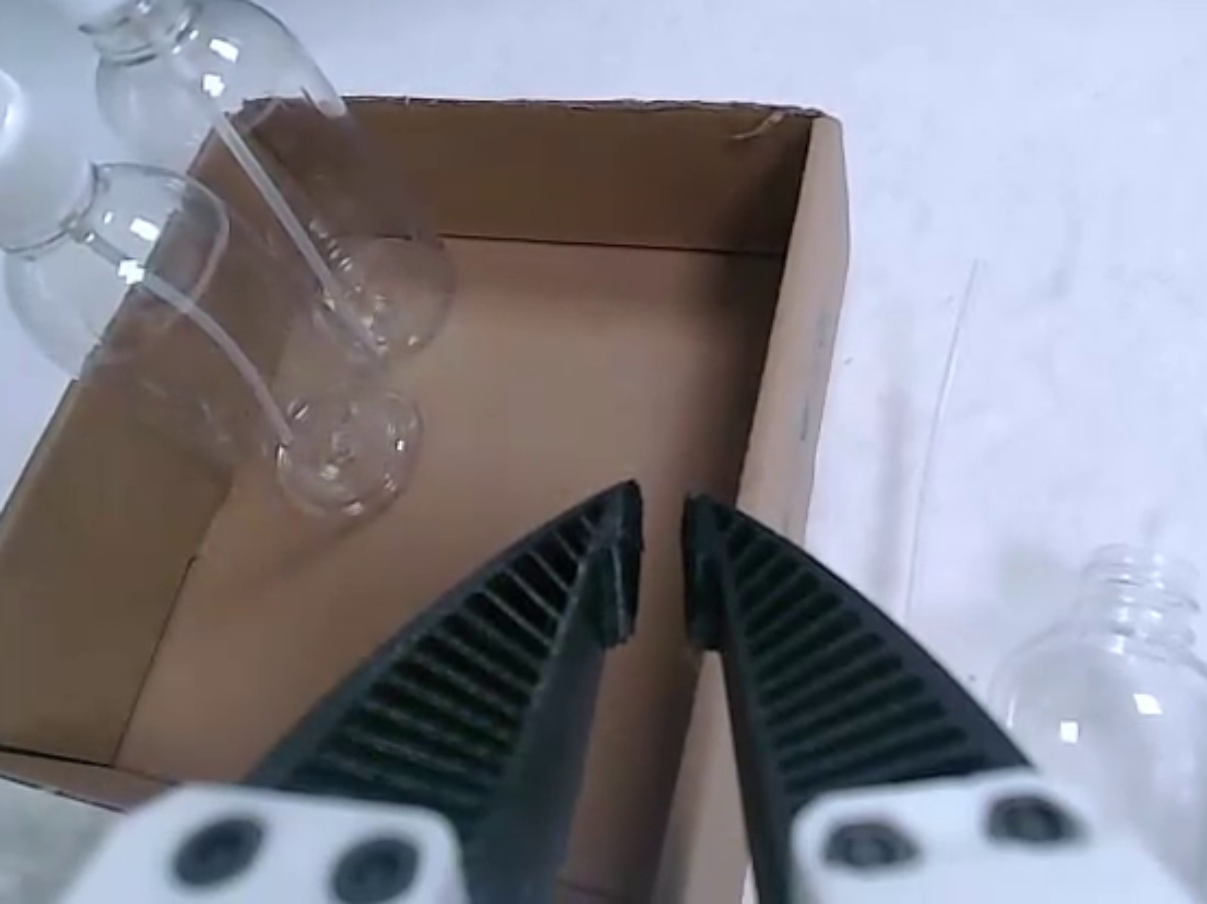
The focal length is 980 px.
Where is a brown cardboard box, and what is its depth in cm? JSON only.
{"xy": [651, 250], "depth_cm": 31.7}
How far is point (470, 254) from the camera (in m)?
0.329
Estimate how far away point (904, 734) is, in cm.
8.9
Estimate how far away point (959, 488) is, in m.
0.272
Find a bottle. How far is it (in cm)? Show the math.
Position in the image: (206, 79)
Opposite edges: (155, 163), (277, 20)
Span in the image = √((277 − 155)² + (163 − 20)²) = 188 px
Physical span ≈ 4.4 cm
Depth = focal length × physical span / span in the image = 980 × 4.4 / 188 = 22.9 cm
